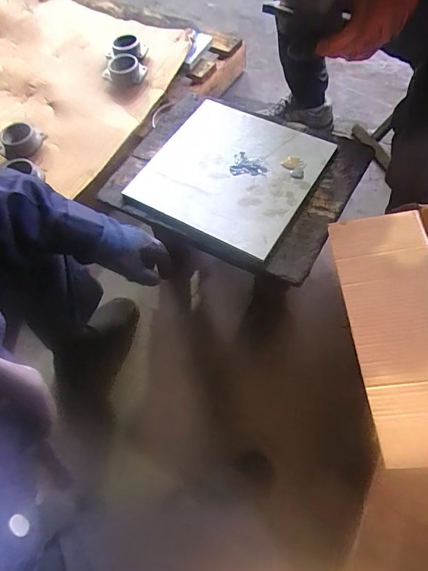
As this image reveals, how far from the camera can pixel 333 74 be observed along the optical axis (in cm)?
139.3

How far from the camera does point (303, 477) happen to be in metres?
0.739

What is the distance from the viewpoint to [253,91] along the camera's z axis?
1283mm

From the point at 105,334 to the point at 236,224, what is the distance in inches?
16.20

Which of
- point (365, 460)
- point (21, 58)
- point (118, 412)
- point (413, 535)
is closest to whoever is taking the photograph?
point (413, 535)

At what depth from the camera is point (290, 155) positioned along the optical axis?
2.476 ft

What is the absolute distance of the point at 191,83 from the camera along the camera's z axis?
47.98 inches

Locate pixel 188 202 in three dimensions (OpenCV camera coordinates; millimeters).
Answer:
(-46, -150, 708)

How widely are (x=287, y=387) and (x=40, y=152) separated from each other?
2.794 feet

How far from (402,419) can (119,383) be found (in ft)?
1.884

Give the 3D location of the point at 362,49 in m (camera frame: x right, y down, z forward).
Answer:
(0.197, -0.313, 0.521)

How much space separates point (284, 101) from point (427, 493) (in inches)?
39.72

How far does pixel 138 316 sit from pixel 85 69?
2.643ft

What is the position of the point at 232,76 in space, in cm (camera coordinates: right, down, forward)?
(6.1, -69.2, 130.0)

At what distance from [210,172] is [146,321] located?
37.9 centimetres

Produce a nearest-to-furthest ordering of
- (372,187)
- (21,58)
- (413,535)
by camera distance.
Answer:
(413,535) → (372,187) → (21,58)

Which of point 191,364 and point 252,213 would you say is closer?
point 252,213

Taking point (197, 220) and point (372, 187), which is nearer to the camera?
point (197, 220)

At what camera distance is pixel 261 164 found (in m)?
0.747

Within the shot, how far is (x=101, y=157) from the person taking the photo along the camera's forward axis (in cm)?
101.4

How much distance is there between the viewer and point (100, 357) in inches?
34.12

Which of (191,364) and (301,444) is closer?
(301,444)

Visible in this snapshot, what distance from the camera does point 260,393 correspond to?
0.859m
